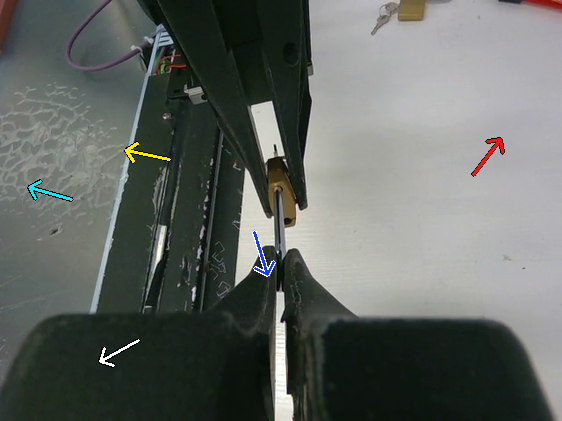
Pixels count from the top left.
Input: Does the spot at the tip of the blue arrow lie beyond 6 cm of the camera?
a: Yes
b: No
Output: a: Yes
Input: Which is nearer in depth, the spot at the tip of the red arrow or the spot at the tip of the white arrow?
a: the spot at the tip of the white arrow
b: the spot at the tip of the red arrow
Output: a: the spot at the tip of the white arrow
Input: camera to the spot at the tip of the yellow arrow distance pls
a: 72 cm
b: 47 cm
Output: b: 47 cm
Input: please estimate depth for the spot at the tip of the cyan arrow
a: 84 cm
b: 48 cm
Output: b: 48 cm
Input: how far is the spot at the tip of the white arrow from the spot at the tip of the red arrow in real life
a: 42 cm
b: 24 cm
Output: a: 42 cm
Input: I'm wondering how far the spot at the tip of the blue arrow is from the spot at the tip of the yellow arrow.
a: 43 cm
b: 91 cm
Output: a: 43 cm
